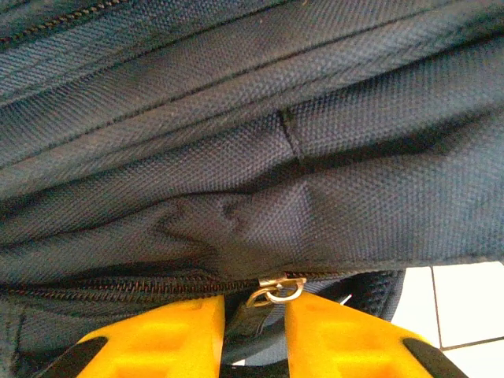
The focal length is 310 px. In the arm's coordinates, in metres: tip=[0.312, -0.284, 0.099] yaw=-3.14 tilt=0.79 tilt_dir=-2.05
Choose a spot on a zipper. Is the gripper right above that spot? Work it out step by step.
Zipper: at (118, 287)
Spot straight below the gripper: (255, 304)
Gap right in the picture ≈ -0.038 m
Gap up in the picture ≈ 0.005 m
Picture right, in the arm's axes = (cos(yaw), sin(yaw)) = (cos(-3.14), sin(-3.14)) = (-1.000, -0.002)
Picture up, in the arm's axes = (-sin(yaw), cos(yaw)) = (0.002, -1.000)
Move = gap right × picture right + gap up × picture up = -0.038 × (-1.000, -0.002) + 0.005 × (0.002, -1.000) = (0.038, -0.005) m
New position = tip + move = (0.312, -0.284) + (0.038, -0.005) = (0.350, -0.289) m
Distance to move = √(0.038² + (-0.005)²) = 0.038 m
Lined up (within 0.02 m)? 0.038 ≥ 0.02, so no
